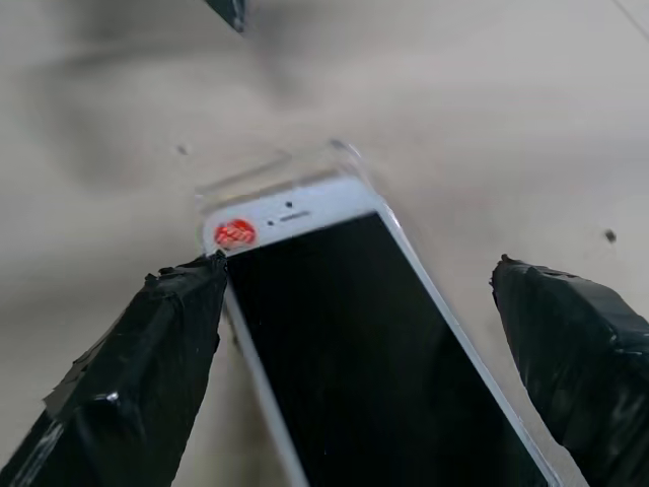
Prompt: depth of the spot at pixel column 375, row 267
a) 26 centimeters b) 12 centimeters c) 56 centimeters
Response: b

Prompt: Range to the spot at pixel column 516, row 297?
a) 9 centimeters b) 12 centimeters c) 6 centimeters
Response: a

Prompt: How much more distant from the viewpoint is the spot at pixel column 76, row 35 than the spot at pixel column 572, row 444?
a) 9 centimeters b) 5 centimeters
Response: a

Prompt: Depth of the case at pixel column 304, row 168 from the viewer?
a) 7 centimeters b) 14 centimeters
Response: b

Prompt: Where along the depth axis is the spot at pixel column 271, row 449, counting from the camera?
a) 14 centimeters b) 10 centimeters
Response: b

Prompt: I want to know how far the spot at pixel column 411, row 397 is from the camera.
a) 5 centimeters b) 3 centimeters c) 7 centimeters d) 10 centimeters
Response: d

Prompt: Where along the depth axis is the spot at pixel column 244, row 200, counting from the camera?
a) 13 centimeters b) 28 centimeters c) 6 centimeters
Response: a

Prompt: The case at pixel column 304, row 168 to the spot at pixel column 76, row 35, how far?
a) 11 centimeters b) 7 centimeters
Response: a

